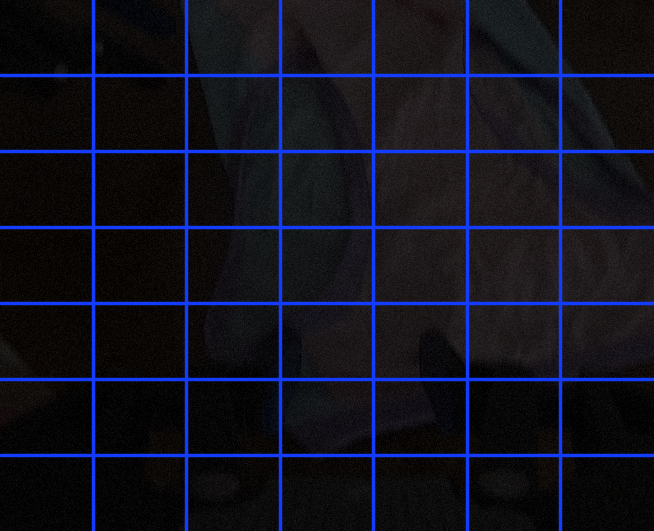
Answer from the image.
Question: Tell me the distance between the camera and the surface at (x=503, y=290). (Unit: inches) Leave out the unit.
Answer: 7.7

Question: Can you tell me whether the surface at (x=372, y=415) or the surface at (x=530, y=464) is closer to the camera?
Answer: surface at (x=530, y=464)

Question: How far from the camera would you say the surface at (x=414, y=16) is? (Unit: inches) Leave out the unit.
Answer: 12.8

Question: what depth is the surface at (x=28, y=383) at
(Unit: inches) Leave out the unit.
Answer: 7.4

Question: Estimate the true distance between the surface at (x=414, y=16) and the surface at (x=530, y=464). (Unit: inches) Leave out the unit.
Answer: 13.3

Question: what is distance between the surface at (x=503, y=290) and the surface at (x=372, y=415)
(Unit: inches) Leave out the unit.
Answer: 3.0

